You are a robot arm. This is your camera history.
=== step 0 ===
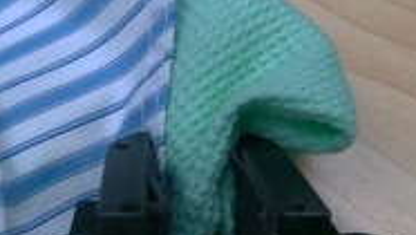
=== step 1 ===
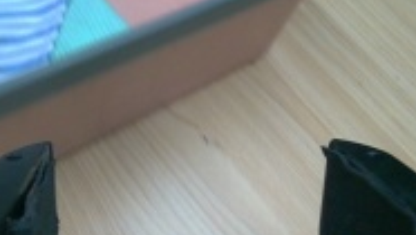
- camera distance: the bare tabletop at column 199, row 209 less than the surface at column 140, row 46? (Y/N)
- N.
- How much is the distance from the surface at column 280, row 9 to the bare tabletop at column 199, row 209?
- ~11.5 centimetres
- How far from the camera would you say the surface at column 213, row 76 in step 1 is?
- 29.0 centimetres, roughly.
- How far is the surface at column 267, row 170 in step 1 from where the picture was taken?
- About 27.6 centimetres.
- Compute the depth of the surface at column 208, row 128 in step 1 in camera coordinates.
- Looks like 28.1 centimetres.
